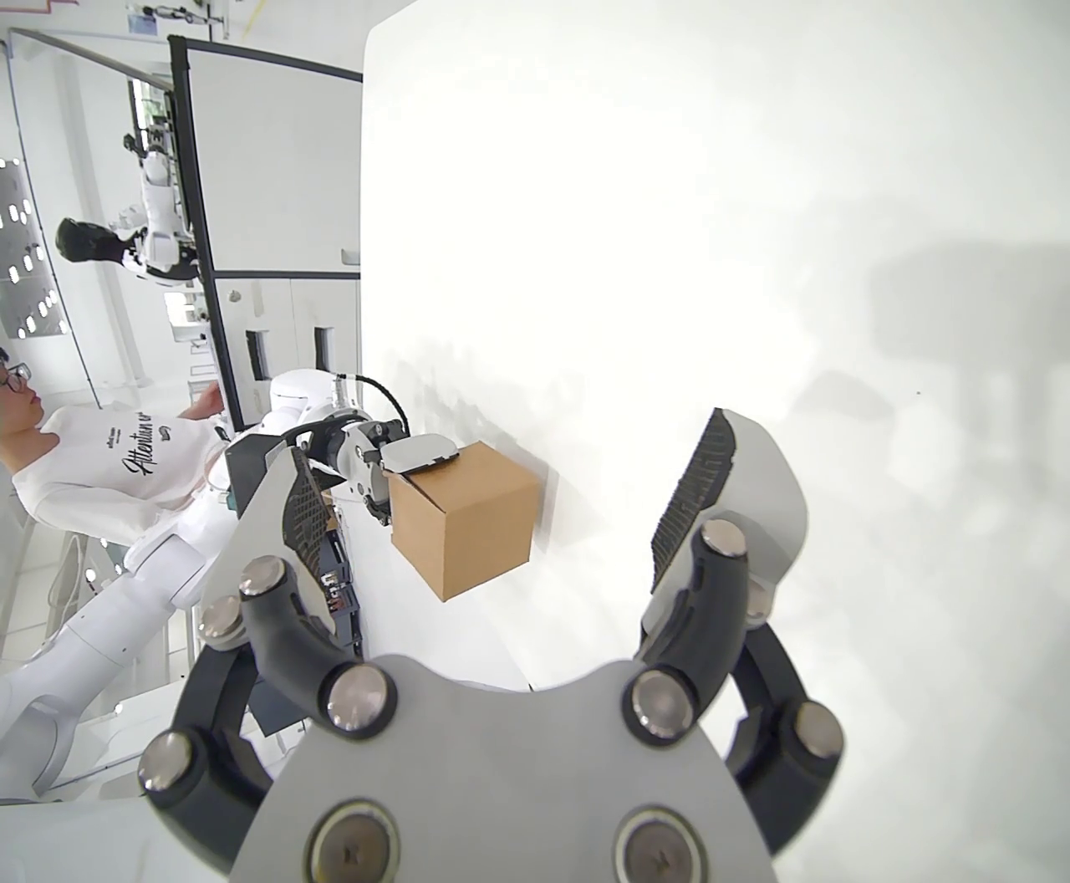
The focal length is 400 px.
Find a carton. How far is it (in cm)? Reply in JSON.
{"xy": [466, 518], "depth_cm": 27.1}
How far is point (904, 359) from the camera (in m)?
0.14
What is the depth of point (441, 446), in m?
0.33
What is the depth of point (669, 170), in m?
0.20
